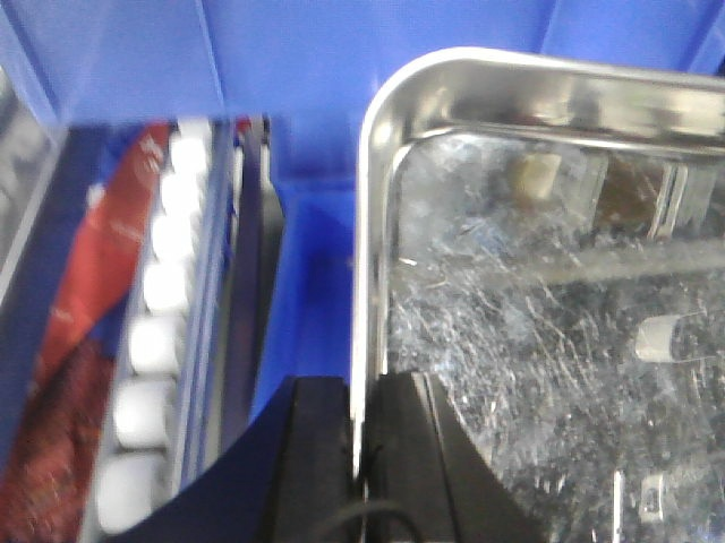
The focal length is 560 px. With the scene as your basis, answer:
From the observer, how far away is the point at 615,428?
0.538ft

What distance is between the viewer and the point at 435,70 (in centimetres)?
16.2

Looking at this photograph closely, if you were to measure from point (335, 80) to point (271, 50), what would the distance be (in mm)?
42

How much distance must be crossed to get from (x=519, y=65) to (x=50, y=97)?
27.7cm

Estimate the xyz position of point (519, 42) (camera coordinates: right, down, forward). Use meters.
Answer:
(0.097, -0.118, 0.324)

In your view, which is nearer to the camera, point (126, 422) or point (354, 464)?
point (354, 464)

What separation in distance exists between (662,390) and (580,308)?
0.111ft

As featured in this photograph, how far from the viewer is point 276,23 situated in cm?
31.2

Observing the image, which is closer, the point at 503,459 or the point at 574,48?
the point at 503,459

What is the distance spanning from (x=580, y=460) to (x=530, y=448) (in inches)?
0.59

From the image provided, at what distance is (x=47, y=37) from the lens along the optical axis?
11.90 inches

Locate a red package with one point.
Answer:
(91, 294)

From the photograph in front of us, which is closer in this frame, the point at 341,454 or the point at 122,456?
the point at 341,454

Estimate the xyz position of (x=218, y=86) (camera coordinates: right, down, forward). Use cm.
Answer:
(-7.9, -9.7, 33.8)

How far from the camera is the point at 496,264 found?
0.17m

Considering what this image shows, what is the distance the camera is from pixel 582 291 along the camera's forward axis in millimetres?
178

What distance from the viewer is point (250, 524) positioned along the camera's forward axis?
66mm

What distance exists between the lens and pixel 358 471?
91 mm
